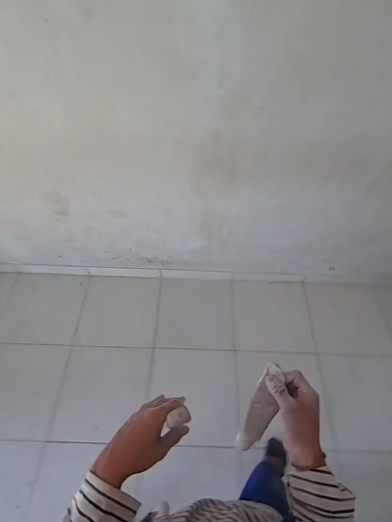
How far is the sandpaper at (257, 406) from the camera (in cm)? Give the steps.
Endpoints: (276, 363), (243, 450)
Real size: about 15.1 cm
Size in pixels = sqrt((276 - 243)^2 + (450 - 363)^2) = 93 px
Focal length: about 290 px
Distance from the camera = focal length * real size / size in pixels = 290 * 15.1 / 93 = 47.1 cm
